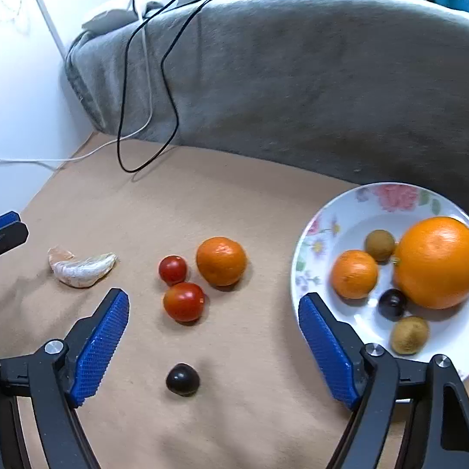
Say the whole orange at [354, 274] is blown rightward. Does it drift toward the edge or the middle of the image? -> the edge
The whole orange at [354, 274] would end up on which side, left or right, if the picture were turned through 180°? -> left
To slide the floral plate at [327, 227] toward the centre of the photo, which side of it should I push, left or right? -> right
